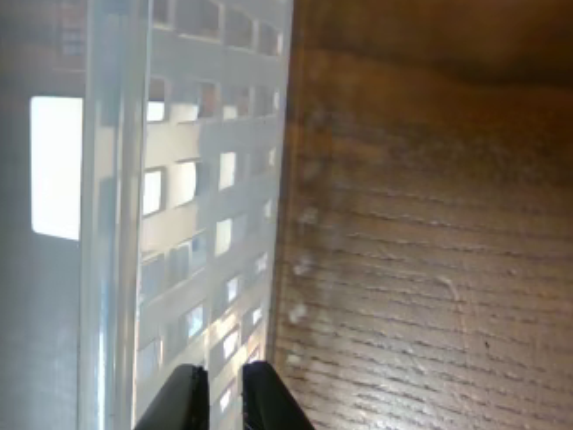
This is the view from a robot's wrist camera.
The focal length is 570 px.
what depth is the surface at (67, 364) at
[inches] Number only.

7.5

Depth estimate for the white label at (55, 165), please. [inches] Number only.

6.7

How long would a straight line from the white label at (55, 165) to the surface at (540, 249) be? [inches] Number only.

5.4

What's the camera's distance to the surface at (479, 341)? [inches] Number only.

5.8

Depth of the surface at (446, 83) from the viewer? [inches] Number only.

5.5

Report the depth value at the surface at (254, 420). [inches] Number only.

3.0

